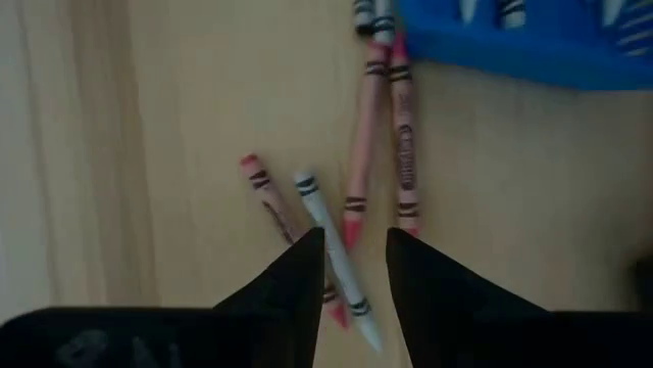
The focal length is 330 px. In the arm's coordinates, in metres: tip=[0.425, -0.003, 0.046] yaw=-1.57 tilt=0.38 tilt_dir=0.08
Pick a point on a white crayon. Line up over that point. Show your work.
White crayon: at (338, 251)
Where the gripper would land: (354, 231)
Offset right in the image: about -0.008 m
Offset up in the image: about -0.009 m
Image right, in the arm's axes = (cos(yaw), sin(yaw)) = (cos(-1.57), sin(-1.57)) = (0.001, -1.000)
Image up, in the arm's axes = (-sin(yaw), cos(yaw)) = (1.000, 0.001)
Move = offset right * image right + offset up * image up = -0.008 * (0.001, -1.000) + (-0.009) * (1.000, 0.001) = (-0.009, 0.008) m
Target = tip + move = (0.425, -0.003) + (-0.009, 0.008) = (0.416, 0.005) m
Distance to move = sqrt((-0.009)^2 + 0.008^2) = 0.012 m
Lined up before moving (within 0.02 m)? 0.012 < 0.02, so yes
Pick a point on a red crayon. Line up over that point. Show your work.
Red crayon: at (267, 194)
Where the gripper would land: (354, 231)
Offset right in the image: about -0.040 m
Offset up in the image: about 0.017 m
Image right, in the arm's axes = (cos(yaw), sin(yaw)) = (cos(-1.57), sin(-1.57)) = (0.001, -1.000)
Image up, in the arm's axes = (-sin(yaw), cos(yaw)) = (1.000, 0.001)
Move = offset right * image right + offset up * image up = -0.040 * (0.001, -1.000) + 0.017 * (1.000, 0.001) = (0.017, 0.040) m
Target = tip + move = (0.425, -0.003) + (0.017, 0.040) = (0.442, 0.037) m
Distance to move = sqrt(0.017^2 + 0.040^2) = 0.043 m
Lined up before moving (within 0.02 m)? 0.043 >= 0.02, so no
